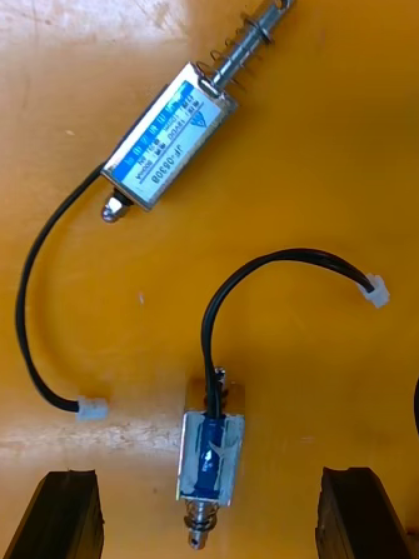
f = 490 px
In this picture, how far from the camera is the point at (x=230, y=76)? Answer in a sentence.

It's roughly 10.3 centimeters from the lens.

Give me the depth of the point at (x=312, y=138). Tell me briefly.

Depth: 11.4 centimeters.

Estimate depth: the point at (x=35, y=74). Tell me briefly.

Approximately 10.9 centimeters.

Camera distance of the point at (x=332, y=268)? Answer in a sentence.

I'd say 12.3 centimeters.

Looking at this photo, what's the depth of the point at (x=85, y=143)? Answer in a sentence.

The camera is 11.5 centimeters from the point at (x=85, y=143).

